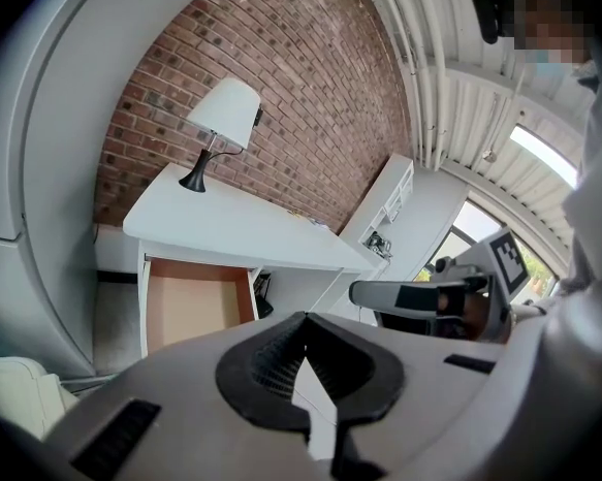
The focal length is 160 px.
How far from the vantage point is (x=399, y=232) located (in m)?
2.481

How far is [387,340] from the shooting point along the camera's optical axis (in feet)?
0.207

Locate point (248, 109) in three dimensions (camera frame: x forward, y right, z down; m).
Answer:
(0.363, -0.159, -0.388)

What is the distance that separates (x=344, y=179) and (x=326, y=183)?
0.812ft

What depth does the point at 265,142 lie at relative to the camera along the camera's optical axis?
78.6 centimetres

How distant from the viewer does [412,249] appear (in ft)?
7.838

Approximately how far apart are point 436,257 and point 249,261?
132.28 inches

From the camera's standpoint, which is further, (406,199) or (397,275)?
(397,275)

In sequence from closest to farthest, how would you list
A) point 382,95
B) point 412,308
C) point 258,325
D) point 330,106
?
point 258,325 → point 412,308 → point 330,106 → point 382,95

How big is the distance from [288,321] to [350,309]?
6.848ft

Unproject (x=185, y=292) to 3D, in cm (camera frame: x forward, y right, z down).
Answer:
(39.4, -34.4, 15.9)

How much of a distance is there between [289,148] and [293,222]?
1.610 ft

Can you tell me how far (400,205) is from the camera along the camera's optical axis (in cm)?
217.4

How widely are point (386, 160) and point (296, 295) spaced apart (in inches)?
76.57

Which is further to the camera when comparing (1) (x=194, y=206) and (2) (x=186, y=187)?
(2) (x=186, y=187)

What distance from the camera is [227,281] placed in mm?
513

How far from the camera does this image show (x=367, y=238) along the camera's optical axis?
1.892 m

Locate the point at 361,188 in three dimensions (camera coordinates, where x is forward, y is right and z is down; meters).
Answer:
(1.734, 0.733, -0.625)

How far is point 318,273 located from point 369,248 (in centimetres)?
109.7

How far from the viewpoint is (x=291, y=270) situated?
3.584 feet

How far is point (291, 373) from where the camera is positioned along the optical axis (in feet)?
0.288

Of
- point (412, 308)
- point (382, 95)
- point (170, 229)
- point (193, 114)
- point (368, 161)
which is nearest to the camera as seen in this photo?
point (412, 308)

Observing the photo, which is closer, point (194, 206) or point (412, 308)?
point (412, 308)
